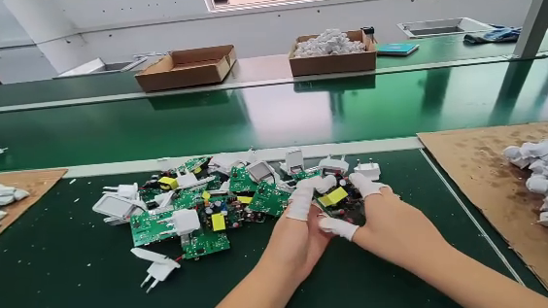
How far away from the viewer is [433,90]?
277.2 cm

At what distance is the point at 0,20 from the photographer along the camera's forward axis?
1.87 m

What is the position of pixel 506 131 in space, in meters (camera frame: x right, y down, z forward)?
(0.395, -0.051, 0.489)

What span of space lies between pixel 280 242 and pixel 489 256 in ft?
0.72

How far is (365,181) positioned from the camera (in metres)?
0.31

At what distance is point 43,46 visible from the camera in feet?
7.11

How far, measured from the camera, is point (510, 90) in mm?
854

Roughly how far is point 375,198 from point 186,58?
3.762ft

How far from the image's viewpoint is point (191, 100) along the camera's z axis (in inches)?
39.99

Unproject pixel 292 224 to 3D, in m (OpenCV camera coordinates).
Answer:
(0.017, 0.082, 0.281)

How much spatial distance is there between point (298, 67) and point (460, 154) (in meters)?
0.57

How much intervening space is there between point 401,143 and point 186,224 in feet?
1.17

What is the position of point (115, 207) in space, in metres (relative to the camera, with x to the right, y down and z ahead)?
(-0.193, 0.085, 0.396)

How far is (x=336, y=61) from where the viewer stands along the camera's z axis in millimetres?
801

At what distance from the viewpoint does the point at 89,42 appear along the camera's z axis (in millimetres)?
2579

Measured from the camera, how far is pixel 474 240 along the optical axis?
1.073 feet
